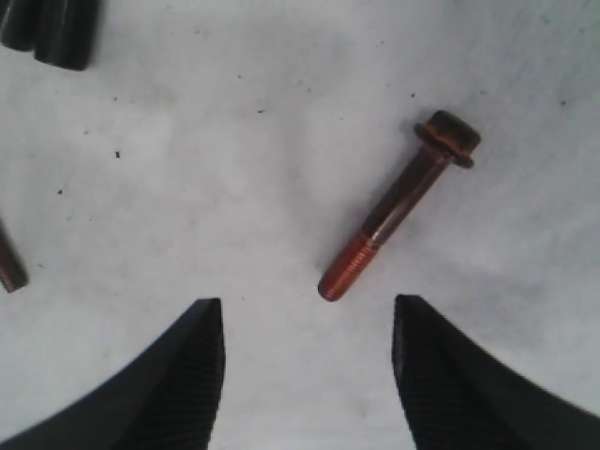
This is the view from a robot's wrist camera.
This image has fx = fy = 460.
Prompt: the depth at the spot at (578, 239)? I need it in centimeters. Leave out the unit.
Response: 14.4

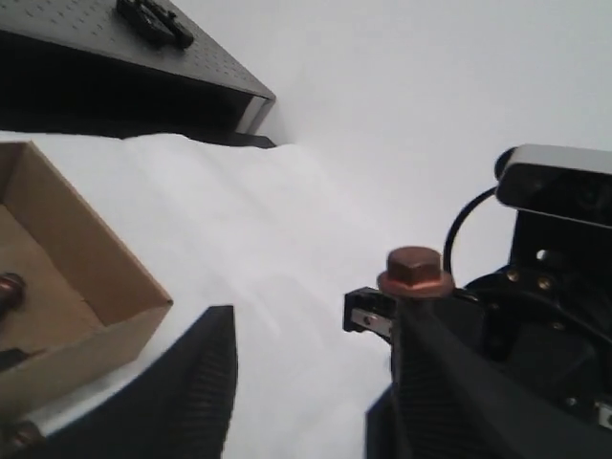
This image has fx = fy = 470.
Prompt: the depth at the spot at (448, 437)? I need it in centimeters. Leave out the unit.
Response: 7.8

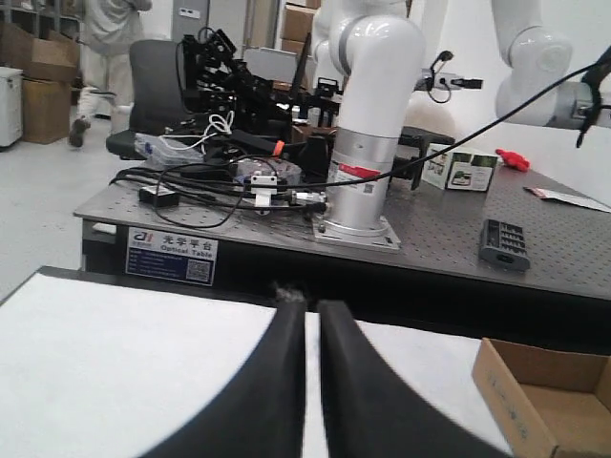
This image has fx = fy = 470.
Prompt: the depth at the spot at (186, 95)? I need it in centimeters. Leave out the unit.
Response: 107.3

